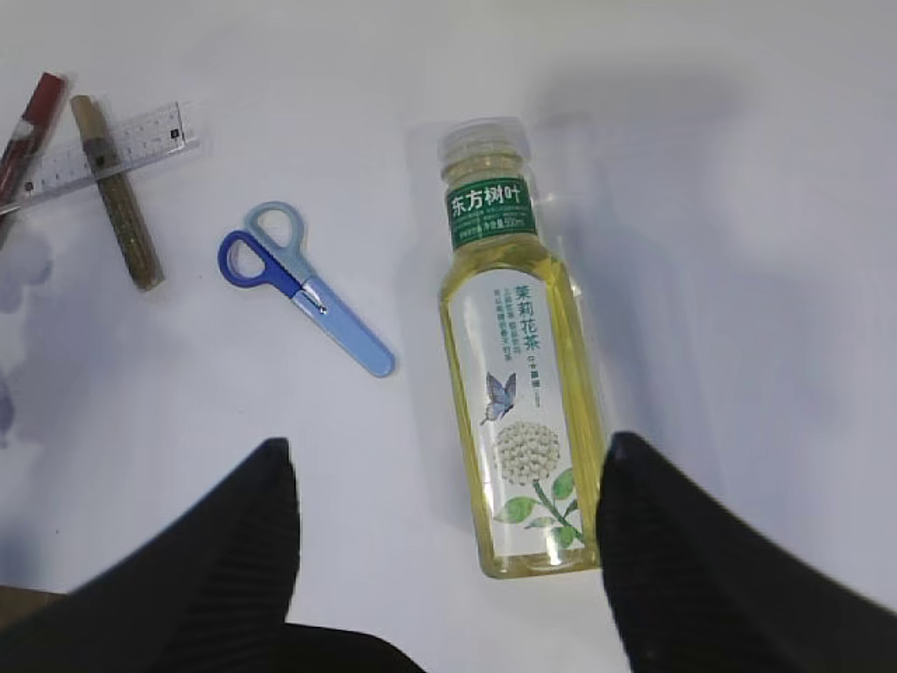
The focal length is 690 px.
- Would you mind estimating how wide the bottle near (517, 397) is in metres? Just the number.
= 0.060
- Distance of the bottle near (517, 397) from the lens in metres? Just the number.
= 0.286
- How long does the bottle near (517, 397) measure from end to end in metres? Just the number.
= 0.203
